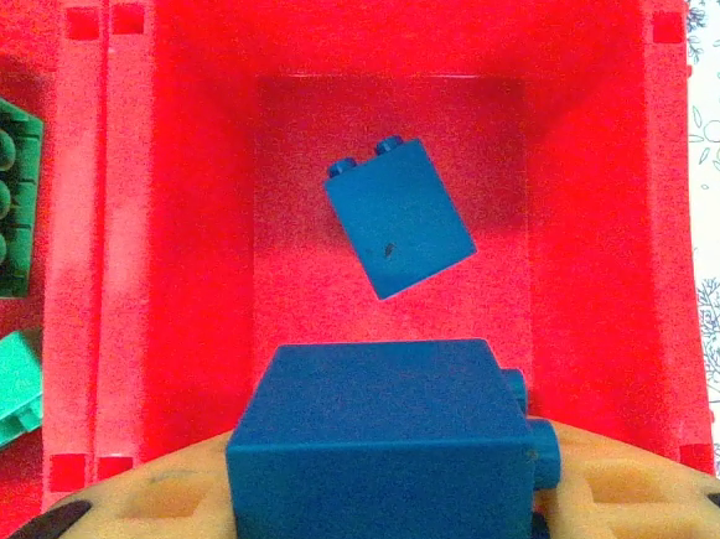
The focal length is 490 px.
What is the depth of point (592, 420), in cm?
12.5
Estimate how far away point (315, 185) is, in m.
0.171
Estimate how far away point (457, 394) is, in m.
0.067
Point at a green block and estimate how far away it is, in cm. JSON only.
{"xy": [16, 130], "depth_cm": 16.2}
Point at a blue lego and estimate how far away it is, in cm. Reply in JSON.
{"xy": [371, 449], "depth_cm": 5.6}
